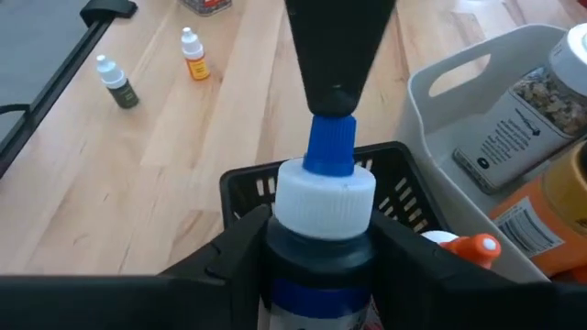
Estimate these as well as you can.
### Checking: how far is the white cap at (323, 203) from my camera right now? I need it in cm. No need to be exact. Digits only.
7

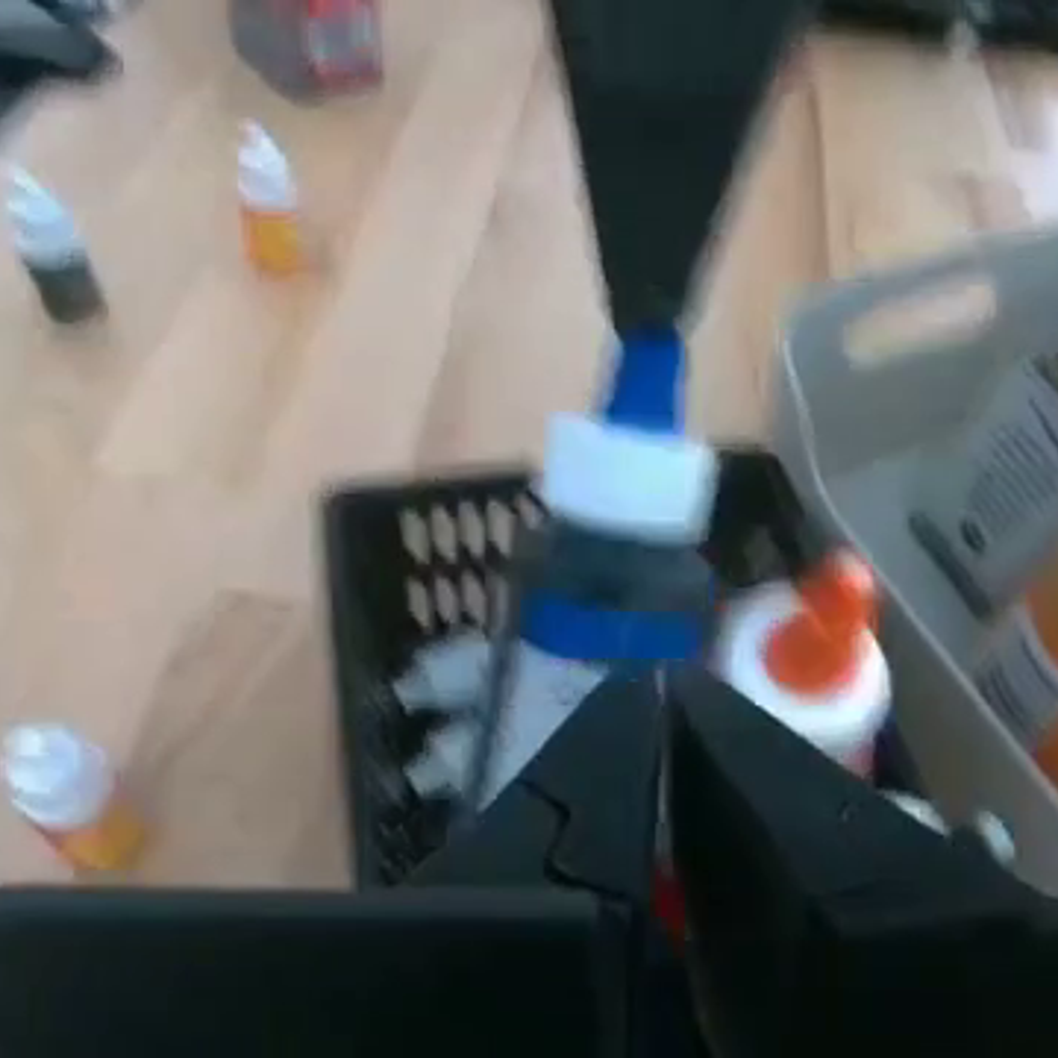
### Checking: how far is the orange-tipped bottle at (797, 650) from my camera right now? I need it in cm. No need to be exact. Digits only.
15

